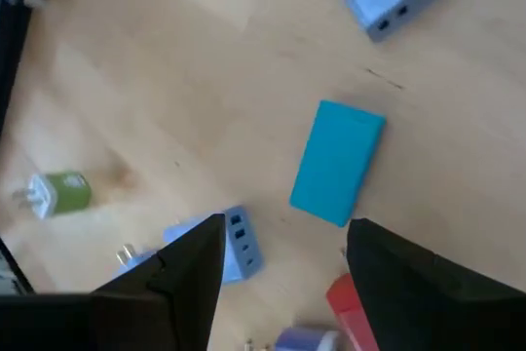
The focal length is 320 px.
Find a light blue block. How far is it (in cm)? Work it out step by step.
Pixel: (348, 128)
Endpoints: (318, 215), (354, 108)
Apparent size = sqrt((354 - 318)^2 + (215 - 108)^2) = 113 px
Physical size ≈ 5.9 cm
Distance = focal length * physical size / apparent size = 320 * 5.9 / 113 = 16.7 cm
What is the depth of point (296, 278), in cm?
19.9
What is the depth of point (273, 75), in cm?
19.6
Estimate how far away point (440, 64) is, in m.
0.15
